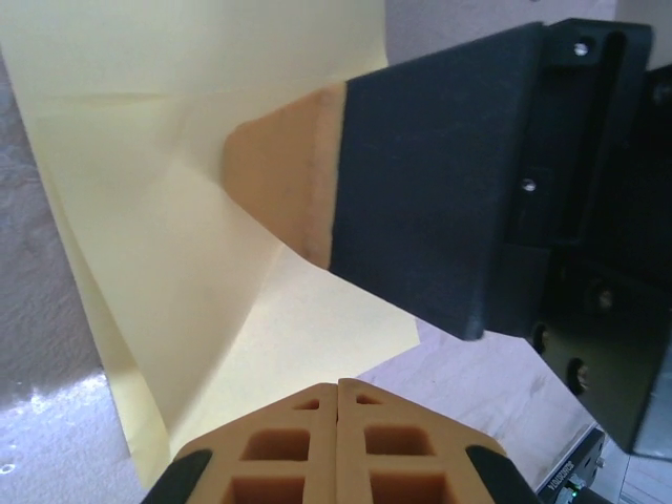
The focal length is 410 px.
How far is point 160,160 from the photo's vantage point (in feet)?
0.31

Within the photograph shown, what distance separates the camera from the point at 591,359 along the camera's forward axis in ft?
0.23

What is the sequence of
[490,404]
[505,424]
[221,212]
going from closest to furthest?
[221,212] → [490,404] → [505,424]

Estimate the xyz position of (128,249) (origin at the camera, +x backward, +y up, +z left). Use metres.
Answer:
(-0.094, 0.000, 0.047)

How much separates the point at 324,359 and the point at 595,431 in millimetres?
437

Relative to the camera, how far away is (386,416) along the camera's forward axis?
0.239 ft

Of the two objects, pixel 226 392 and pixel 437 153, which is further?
pixel 226 392

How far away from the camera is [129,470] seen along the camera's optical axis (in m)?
0.11

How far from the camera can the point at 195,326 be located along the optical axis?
0.11 meters

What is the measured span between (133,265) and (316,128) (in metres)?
0.05

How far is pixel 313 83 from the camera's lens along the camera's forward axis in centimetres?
11.4

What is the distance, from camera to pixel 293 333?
0.13 metres

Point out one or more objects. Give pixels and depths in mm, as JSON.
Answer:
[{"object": "paper", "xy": [189, 264], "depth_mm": 104}]

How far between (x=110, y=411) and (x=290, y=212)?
6.8 cm

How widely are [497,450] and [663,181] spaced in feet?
0.16

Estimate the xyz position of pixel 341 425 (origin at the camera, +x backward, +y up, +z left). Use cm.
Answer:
(-7.0, -3.0, -0.2)

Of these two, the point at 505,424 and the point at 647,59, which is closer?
the point at 647,59

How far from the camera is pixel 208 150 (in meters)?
0.10
